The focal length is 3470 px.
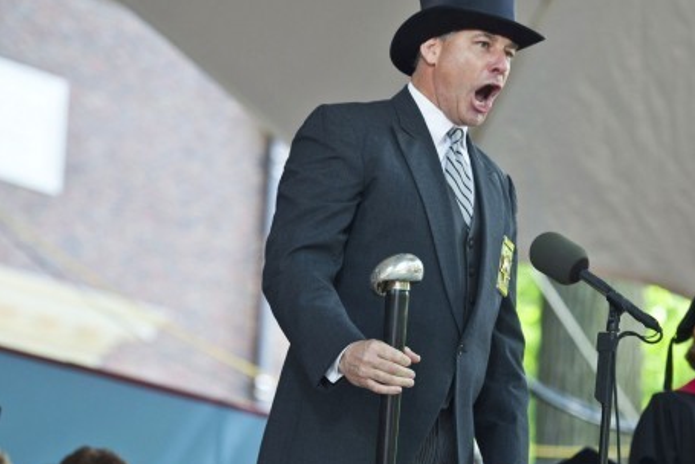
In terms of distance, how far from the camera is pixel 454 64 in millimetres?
7381

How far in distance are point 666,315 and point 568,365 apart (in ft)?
46.0

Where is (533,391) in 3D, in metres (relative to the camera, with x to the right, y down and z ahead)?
(1.13, 0.97, 21.10)

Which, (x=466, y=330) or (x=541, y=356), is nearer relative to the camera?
(x=466, y=330)

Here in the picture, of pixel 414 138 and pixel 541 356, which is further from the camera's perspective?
pixel 541 356

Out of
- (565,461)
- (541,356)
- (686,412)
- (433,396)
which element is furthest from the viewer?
(541,356)

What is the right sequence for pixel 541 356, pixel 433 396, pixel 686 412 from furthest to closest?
pixel 541 356
pixel 686 412
pixel 433 396

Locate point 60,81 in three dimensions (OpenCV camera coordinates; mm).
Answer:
(-3448, -1806, 41750)

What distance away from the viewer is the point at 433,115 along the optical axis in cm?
743

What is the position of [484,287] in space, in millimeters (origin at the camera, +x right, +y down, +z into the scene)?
(282, 114, 7125)

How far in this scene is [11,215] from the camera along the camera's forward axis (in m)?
40.3

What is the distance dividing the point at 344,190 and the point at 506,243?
544mm

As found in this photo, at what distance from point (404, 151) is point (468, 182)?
256 millimetres

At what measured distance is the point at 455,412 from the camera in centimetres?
689

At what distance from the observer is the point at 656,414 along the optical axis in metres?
10.7

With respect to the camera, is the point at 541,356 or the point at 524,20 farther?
the point at 541,356

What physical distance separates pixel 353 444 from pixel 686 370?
26.5m

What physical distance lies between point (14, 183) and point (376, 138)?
110 ft

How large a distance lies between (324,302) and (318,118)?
2.48ft

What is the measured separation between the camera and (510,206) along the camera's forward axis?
770 cm

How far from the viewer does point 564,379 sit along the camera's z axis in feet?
70.3

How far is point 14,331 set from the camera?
131ft

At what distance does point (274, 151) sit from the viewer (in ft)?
154
